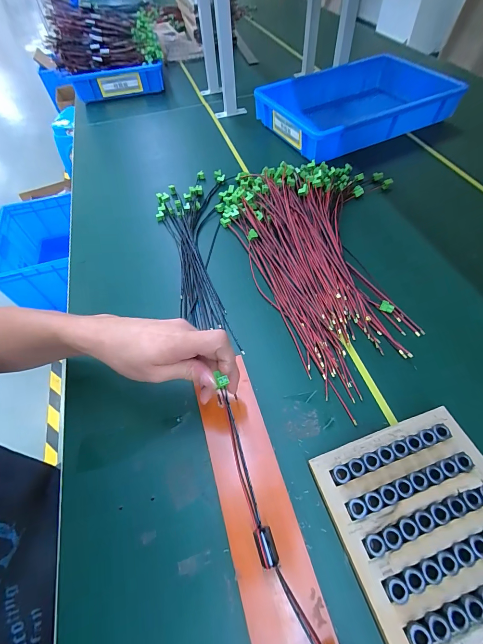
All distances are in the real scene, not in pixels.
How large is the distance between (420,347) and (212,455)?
1.033 feet

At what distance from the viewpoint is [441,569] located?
0.859 ft

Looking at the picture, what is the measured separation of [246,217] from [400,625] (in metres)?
0.572

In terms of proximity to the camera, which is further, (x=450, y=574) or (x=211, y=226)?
(x=211, y=226)

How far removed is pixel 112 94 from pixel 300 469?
110.4cm

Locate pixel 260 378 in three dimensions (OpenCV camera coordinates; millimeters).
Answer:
(26, 76, 406)

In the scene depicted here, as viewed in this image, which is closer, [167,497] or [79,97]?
[167,497]

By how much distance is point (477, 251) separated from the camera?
50.8 cm

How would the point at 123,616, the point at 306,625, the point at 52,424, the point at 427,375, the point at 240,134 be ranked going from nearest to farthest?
the point at 306,625
the point at 123,616
the point at 427,375
the point at 240,134
the point at 52,424

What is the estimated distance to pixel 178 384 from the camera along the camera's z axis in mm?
415

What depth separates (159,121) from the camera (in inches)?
32.55

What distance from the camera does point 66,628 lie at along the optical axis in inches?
11.07

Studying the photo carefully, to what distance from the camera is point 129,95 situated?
90.5 centimetres

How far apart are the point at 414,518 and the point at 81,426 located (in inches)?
15.17

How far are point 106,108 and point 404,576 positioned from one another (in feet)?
3.900

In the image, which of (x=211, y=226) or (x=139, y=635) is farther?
(x=211, y=226)

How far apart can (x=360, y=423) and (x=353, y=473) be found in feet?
0.226

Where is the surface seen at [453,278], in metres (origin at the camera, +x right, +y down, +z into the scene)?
(0.357, -0.073, 0.504)

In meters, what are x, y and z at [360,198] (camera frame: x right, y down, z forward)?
(0.239, -0.249, 0.603)

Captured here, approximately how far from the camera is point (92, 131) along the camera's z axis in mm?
813

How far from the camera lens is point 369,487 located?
1.016 ft

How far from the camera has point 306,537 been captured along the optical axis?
306 millimetres

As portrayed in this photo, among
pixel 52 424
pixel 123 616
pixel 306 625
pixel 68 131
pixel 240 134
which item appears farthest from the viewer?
pixel 68 131
